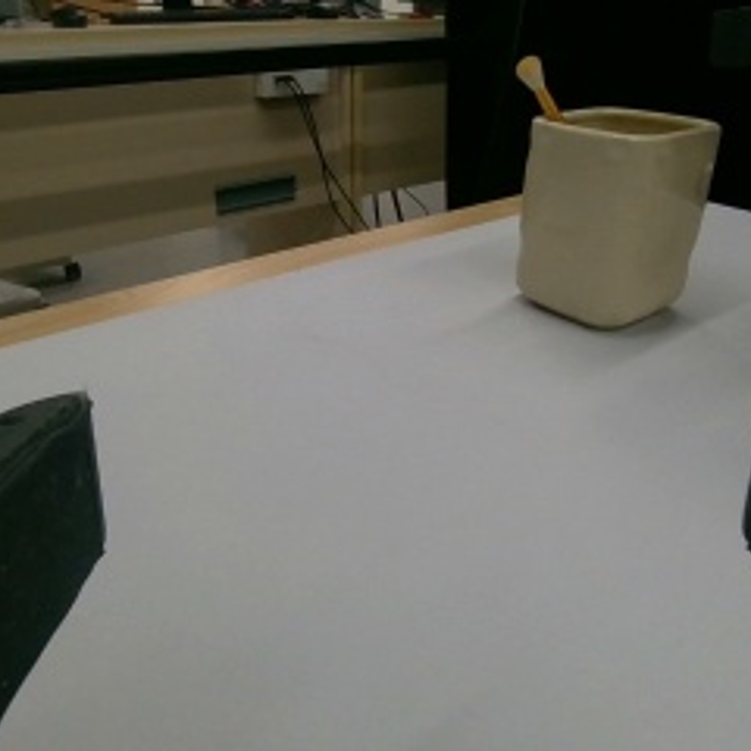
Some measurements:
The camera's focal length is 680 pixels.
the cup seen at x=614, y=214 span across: 9.9cm
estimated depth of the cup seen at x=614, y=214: 35.0cm
